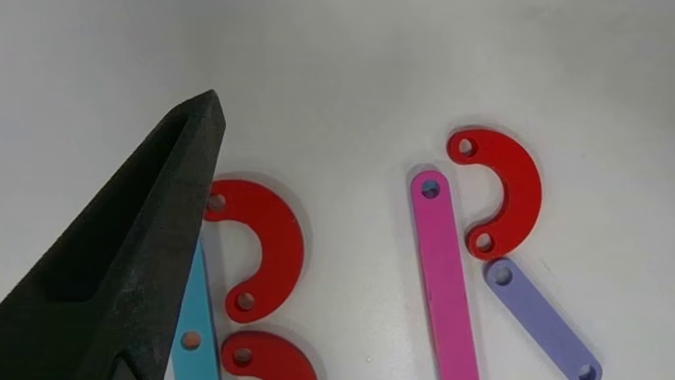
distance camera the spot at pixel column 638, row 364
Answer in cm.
31.7cm.

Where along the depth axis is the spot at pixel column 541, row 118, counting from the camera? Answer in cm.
30.9cm.

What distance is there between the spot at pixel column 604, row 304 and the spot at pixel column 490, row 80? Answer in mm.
137mm.

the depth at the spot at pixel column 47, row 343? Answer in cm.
7.6cm.

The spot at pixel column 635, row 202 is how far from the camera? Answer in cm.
31.3cm.

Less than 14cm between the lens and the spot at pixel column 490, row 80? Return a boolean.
False

